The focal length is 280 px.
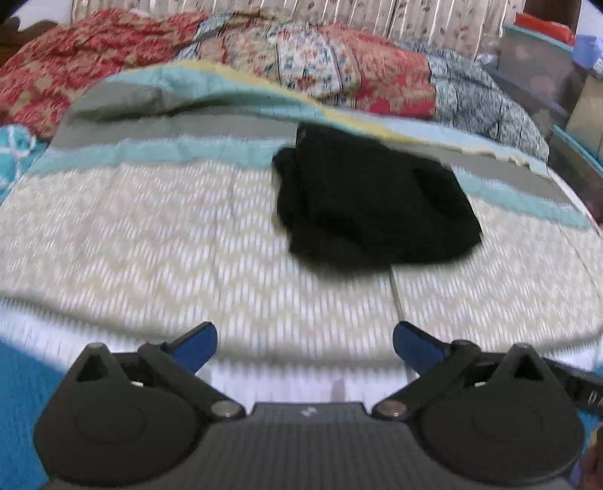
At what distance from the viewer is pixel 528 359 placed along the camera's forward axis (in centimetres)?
6.9

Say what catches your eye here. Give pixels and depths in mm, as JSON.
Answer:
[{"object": "bed", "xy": [150, 241], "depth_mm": 254}, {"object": "rumpled patchwork quilt", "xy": [301, 63], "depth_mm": 485}, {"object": "black pants", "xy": [372, 203], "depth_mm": 268}]

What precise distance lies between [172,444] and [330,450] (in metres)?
0.034

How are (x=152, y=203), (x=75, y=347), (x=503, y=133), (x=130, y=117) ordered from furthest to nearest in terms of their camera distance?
(x=503, y=133) > (x=130, y=117) > (x=152, y=203) > (x=75, y=347)

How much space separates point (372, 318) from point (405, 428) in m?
0.194

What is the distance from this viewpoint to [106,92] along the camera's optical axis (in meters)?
0.425

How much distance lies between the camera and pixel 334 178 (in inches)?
10.41

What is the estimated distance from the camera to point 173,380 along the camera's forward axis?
0.230 feet

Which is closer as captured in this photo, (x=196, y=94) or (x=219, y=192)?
(x=219, y=192)

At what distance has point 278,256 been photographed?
272 millimetres

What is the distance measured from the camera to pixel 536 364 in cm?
6.4

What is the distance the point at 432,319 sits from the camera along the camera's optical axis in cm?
24.5

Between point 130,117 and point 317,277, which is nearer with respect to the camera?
point 317,277

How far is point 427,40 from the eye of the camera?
929 millimetres

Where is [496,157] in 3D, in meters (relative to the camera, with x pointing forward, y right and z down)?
(0.561, 0.477, -0.259)

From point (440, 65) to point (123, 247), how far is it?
2.674 ft

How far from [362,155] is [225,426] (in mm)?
310

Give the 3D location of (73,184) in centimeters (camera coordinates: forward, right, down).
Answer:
(31.7, -36.9, -11.9)
